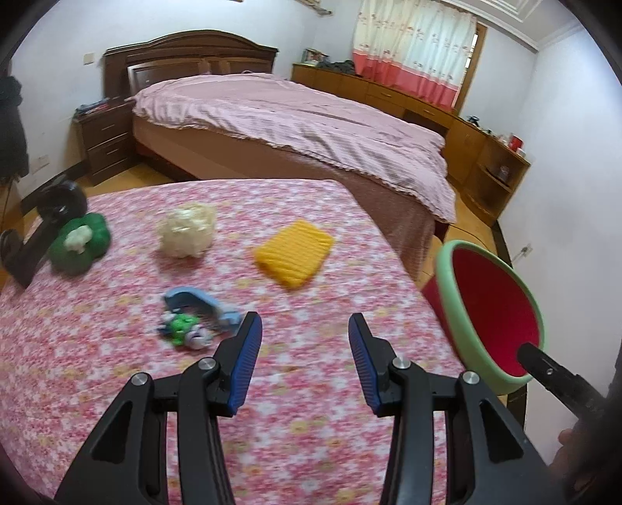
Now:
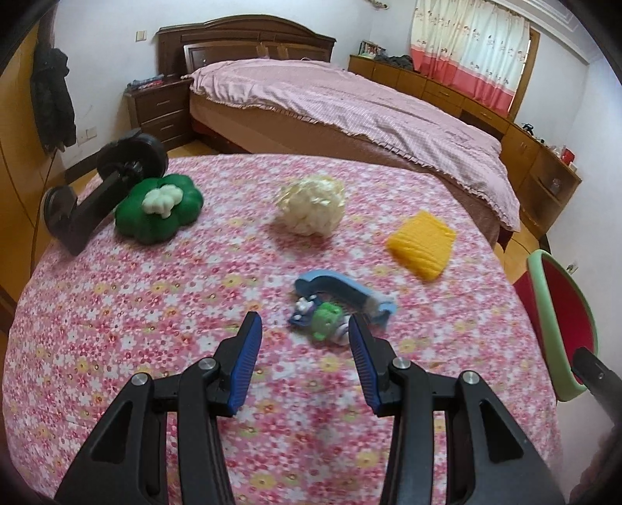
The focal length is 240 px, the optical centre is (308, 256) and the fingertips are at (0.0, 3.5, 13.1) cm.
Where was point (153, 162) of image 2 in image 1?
[76, 204]
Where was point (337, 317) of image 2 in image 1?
[187, 325]
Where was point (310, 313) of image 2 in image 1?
[170, 323]
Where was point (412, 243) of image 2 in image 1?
[274, 255]
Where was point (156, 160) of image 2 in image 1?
[78, 202]
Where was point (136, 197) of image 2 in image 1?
[63, 236]
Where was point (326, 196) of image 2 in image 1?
[184, 224]
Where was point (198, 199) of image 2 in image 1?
[106, 235]
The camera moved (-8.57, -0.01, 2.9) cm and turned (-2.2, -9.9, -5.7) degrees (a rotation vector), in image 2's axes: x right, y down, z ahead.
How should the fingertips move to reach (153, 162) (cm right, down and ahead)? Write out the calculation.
Same point in image 1: (76, 204)
Lens distortion: too large to triangulate
Depth by eye ≈ 20.7 cm
Right of the camera ≈ -17.0 cm
Down from the camera ≈ -10.4 cm
From the fingertips = (right, down, depth) - fingertips = (-17.0, -10.4, 20.7) - (0.0, 3.5, 13.1) = (-17.0, -13.9, 7.6) cm
Between the fingers? no
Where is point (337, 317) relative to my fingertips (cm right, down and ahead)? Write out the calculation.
Same point in image 1: (187, 325)
Lens distortion: too large to triangulate
Depth by eye ≈ 14.6 cm
Right of the camera = (x - centre x) · depth / focal length = (337 - 308) · 14.6 / 240 = 1.8 cm
Down from the camera = (y - centre y) · depth / focal length = (317 - 256) · 14.6 / 240 = 3.7 cm
From the fingertips = (right, down, depth) - fingertips = (1.8, 3.7, 14.6) - (0.0, 3.5, 13.1) = (1.8, 0.2, 1.5) cm
Between the fingers? maybe
